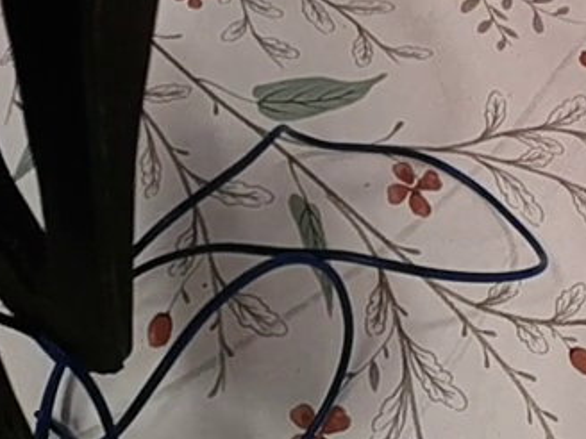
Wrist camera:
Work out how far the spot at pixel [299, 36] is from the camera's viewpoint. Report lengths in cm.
The depth is 16.6 centimetres.
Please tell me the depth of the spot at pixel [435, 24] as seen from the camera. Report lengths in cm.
I'd say 16.9 centimetres.
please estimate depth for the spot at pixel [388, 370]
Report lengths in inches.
Maybe 5.1 inches.
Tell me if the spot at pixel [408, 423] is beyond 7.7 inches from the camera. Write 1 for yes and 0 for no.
0
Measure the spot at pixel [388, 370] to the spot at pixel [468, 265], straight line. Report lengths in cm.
Roughly 3.2 centimetres in a straight line.
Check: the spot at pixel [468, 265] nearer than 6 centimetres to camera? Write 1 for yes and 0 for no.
0
